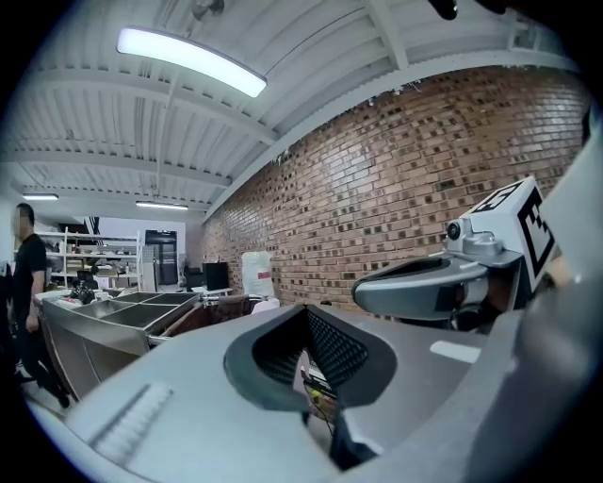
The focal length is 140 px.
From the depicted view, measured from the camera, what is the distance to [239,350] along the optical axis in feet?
0.165

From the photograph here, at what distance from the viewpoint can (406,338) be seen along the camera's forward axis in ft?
0.172

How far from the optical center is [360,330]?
6.5 cm

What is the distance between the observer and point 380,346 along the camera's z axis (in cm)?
5.2

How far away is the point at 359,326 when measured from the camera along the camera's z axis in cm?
6.9

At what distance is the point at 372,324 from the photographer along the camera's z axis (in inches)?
2.72

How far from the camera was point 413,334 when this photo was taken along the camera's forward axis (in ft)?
0.176

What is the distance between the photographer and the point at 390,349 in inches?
1.90

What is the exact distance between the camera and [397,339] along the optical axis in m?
0.053
